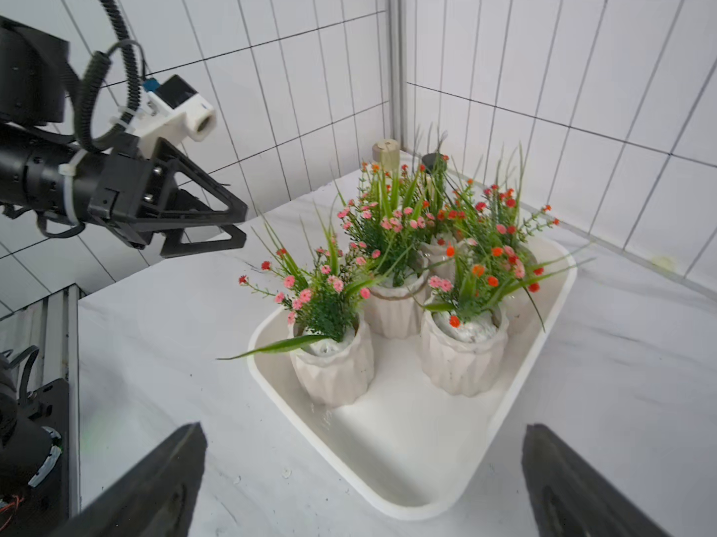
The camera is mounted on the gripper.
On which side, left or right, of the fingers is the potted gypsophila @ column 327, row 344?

left

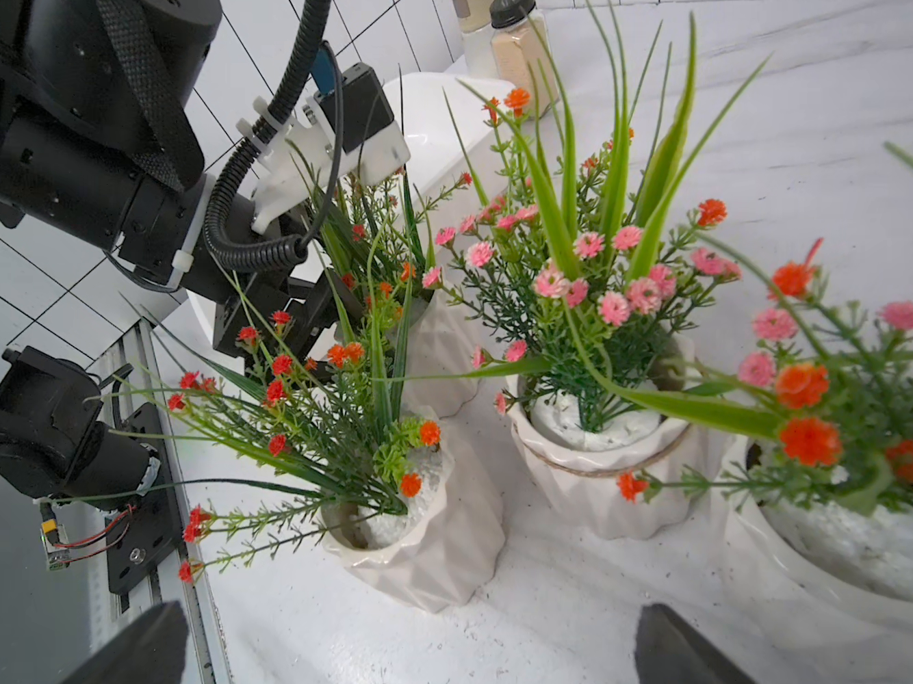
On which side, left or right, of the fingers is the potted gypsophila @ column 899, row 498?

right

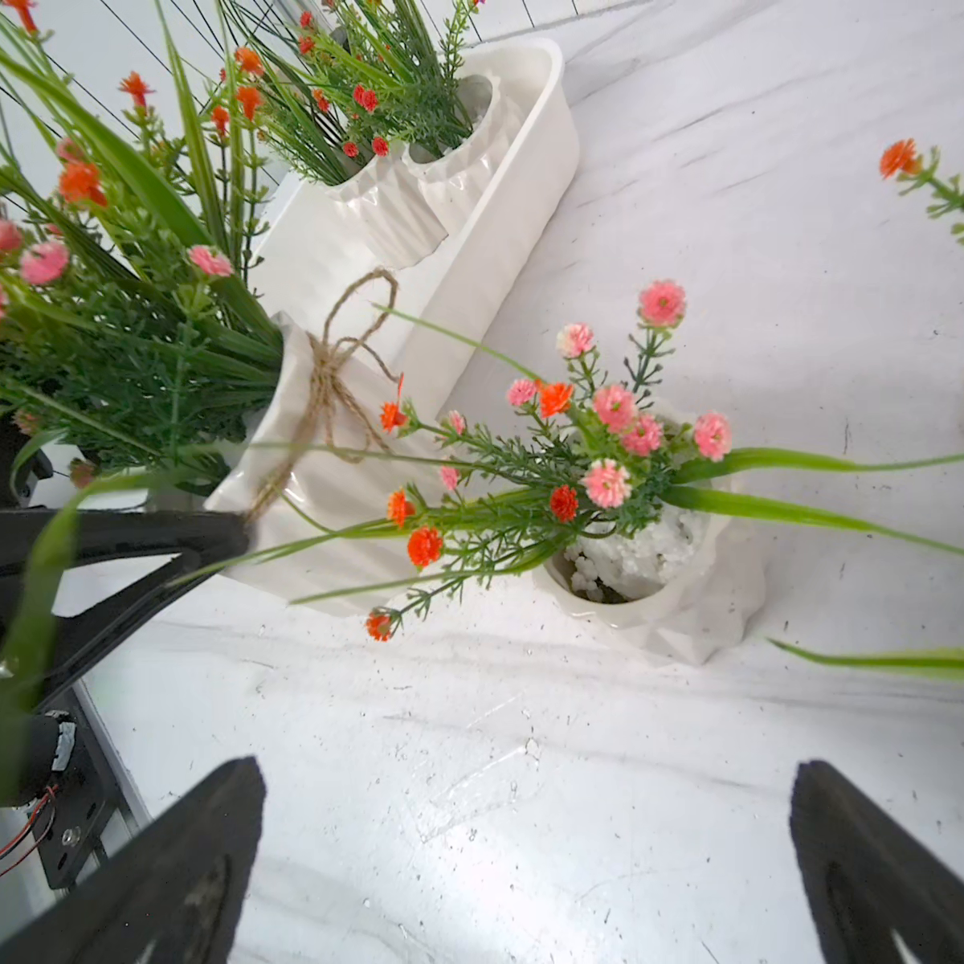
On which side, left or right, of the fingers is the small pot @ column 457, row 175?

left

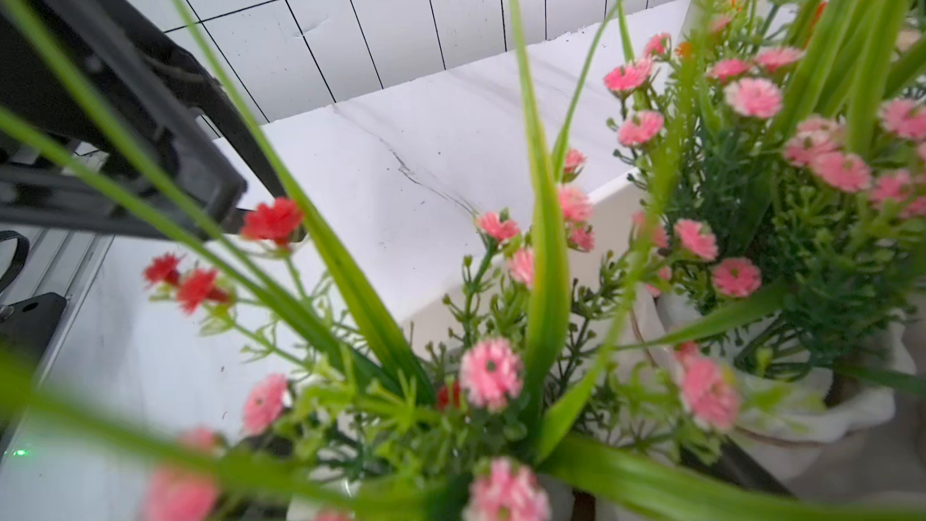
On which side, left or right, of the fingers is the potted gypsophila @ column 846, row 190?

right

